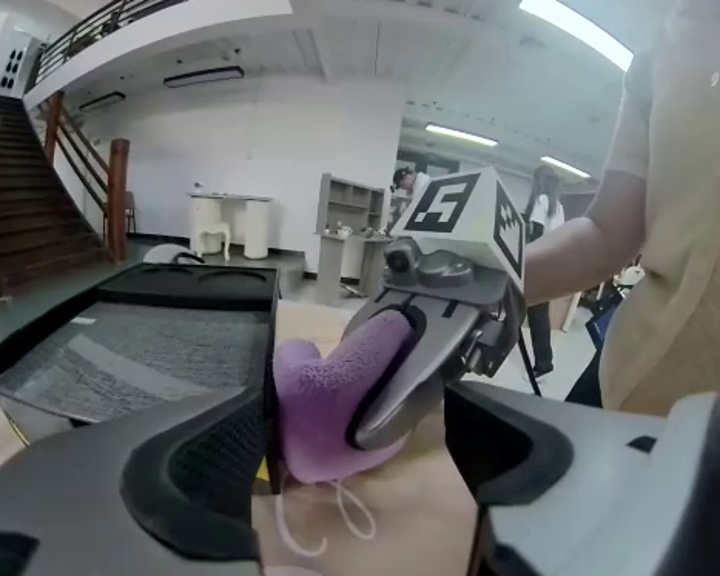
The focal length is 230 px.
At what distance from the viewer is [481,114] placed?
263.4 centimetres

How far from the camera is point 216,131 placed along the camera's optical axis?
2.26m

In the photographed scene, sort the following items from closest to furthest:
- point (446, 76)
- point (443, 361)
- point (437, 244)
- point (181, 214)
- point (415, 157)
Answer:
point (443, 361) → point (437, 244) → point (446, 76) → point (181, 214) → point (415, 157)

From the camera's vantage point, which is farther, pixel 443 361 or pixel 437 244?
pixel 437 244

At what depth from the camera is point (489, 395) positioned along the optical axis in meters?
0.07

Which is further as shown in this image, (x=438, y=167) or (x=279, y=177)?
(x=438, y=167)

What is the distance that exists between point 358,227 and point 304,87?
1898 mm

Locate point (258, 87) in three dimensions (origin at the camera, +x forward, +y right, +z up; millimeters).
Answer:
(2141, -1256, 2454)

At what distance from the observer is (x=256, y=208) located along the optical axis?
7.864 feet

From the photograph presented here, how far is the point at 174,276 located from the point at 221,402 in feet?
0.82

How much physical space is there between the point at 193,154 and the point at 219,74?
1040mm

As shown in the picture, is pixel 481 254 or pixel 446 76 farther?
pixel 446 76

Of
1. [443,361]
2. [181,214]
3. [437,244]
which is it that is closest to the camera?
[443,361]

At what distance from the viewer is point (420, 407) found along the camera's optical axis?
119mm

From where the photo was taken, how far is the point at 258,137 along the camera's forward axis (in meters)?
2.36

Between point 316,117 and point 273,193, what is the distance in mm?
1065

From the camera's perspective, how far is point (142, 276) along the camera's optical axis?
212 mm

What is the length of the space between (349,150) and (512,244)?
290.8 cm

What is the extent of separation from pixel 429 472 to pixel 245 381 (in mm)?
143

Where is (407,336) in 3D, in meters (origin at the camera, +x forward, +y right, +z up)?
(0.141, 0.029, -0.030)

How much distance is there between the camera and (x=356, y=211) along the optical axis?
8.071 ft

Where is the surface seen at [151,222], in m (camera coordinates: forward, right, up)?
(2.518, -2.895, 0.873)

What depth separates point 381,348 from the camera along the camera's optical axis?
129 mm
